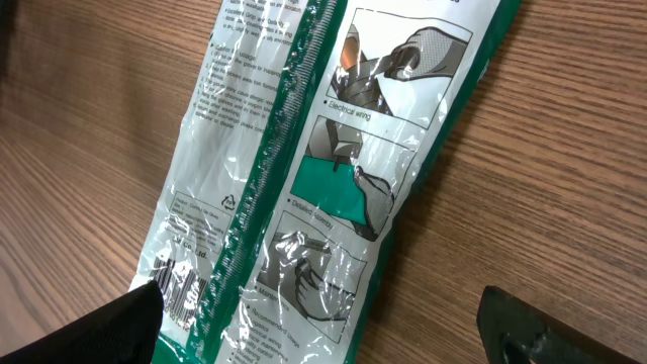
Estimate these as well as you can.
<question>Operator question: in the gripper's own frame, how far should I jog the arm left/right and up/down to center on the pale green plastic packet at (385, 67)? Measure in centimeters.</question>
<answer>Right 2.6 centimeters, up 5.8 centimeters</answer>
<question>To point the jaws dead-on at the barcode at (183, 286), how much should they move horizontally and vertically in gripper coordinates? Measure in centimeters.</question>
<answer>Left 7.4 centimeters, down 5.3 centimeters</answer>
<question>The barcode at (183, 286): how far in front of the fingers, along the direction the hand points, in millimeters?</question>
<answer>63 millimeters</answer>
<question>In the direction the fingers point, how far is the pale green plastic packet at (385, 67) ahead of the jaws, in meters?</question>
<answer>0.066 meters</answer>
